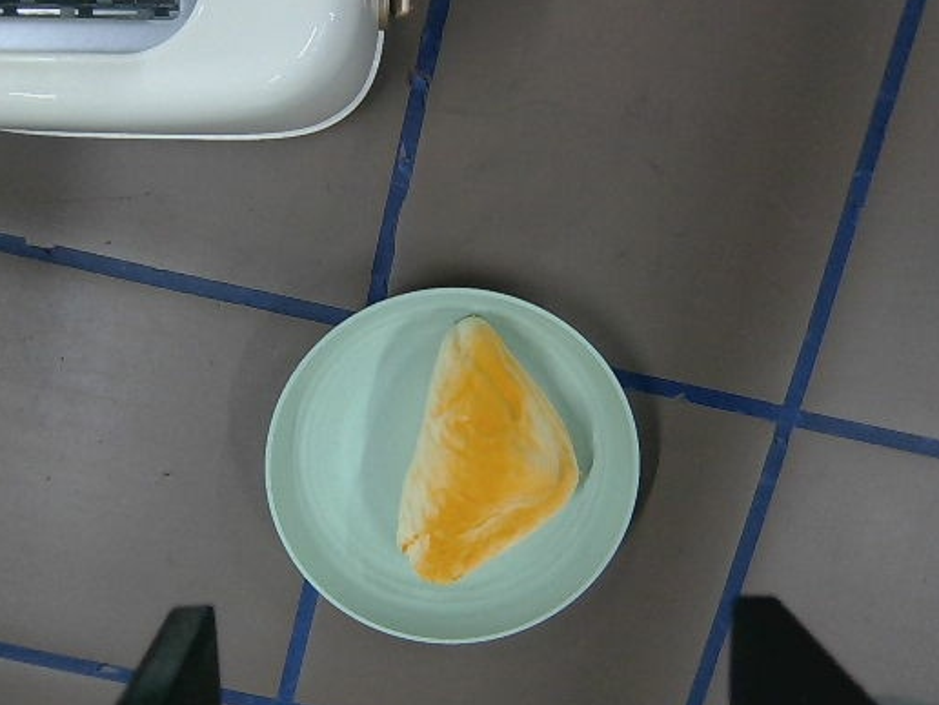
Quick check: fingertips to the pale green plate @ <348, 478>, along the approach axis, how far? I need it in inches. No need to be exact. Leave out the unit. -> 12
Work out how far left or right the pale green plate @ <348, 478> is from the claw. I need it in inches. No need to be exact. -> 2 left
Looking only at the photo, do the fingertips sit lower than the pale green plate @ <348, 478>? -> yes
